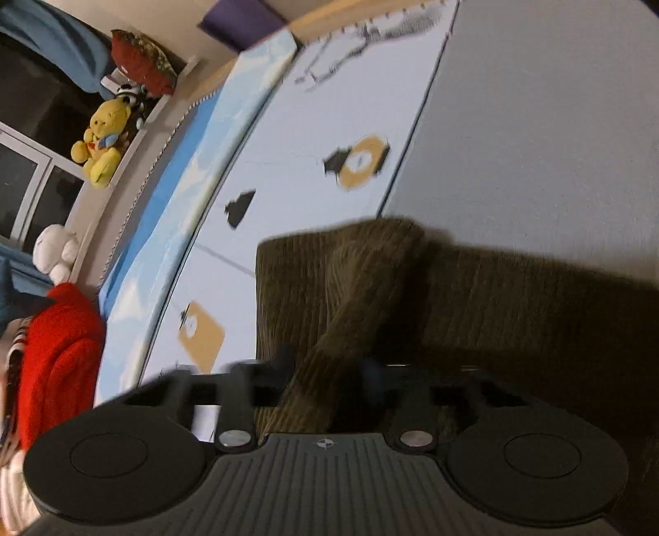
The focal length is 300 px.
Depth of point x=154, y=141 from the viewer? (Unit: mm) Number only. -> 1060
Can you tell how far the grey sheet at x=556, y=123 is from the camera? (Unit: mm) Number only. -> 154
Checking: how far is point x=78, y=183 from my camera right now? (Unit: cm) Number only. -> 153.6
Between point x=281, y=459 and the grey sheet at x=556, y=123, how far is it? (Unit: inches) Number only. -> 9.8
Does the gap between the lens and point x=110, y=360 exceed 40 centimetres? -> yes
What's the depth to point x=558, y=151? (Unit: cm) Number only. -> 15.0
